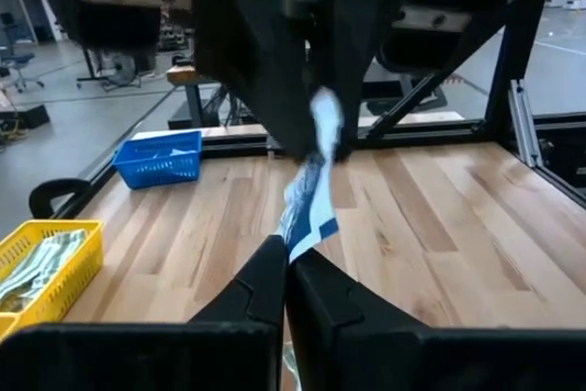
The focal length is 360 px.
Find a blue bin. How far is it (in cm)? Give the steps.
Location: (159, 160)
Edge pixels: (116, 167), (199, 154)
Apparent size = √((199 − 116)² + (167 − 154)²) = 84 px
True size ≈ 14.3 cm
Distance = focal length × true size / apparent size = 360 × 14.3 / 84 = 61.3 cm
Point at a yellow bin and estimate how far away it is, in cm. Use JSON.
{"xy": [1, 275], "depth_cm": 41.3}
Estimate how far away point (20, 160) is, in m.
3.271
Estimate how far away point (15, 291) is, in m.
0.376
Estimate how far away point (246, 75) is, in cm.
13.7
